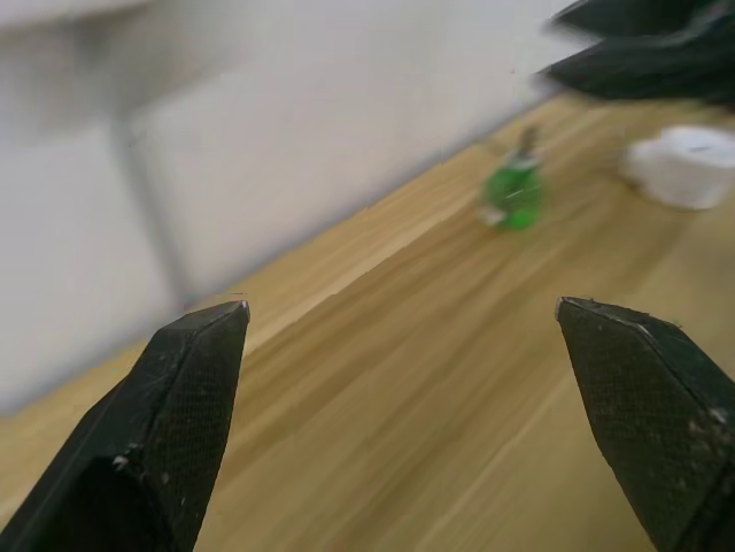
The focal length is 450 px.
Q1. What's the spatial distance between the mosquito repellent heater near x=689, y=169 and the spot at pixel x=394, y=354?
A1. They're about 29.0 cm apart.

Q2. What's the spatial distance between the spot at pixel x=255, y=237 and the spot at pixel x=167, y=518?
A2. They're about 29.3 cm apart.

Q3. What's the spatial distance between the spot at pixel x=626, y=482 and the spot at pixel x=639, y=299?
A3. They're about 27.6 cm apart.

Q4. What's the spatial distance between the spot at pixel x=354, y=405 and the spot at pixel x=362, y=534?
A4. They're about 6.9 cm apart.

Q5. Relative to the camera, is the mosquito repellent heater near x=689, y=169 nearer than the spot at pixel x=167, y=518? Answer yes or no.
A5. no

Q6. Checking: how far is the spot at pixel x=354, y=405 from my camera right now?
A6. Roughly 26.9 cm.

